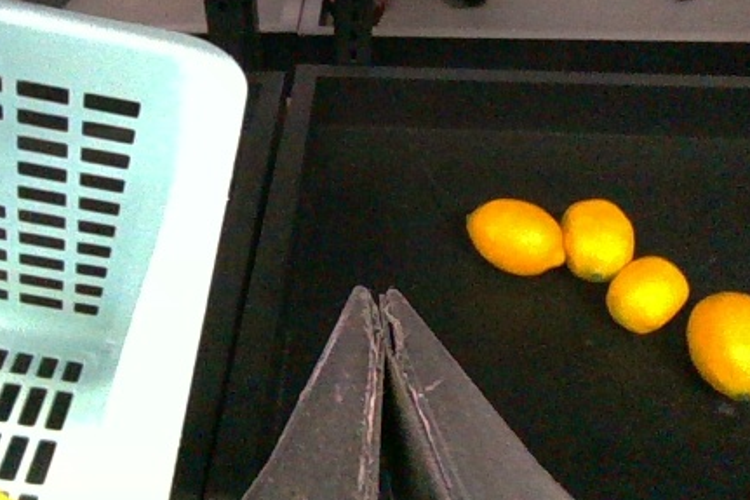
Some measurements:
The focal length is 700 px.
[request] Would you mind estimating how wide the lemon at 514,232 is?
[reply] Approximately 0.082 metres
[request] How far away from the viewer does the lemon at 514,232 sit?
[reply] Approximately 0.635 metres
